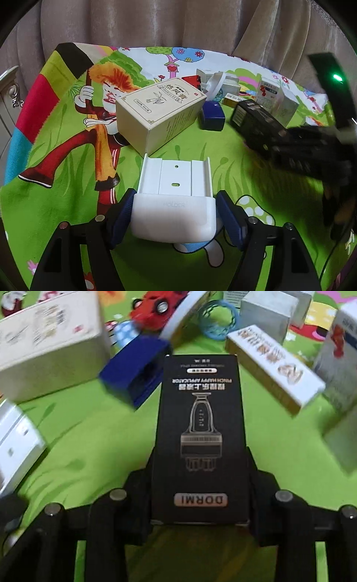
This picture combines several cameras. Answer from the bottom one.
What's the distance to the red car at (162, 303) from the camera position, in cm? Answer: Looks like 15.6 cm.
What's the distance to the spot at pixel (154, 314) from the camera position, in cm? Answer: Looks like 15.5 cm.
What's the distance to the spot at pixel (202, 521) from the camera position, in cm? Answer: Looks like 8.0 cm.
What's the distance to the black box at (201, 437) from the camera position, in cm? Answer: Looks like 9.2 cm.
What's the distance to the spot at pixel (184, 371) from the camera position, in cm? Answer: Looks like 10.7 cm.
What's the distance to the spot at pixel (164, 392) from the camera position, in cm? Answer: Looks like 10.4 cm.
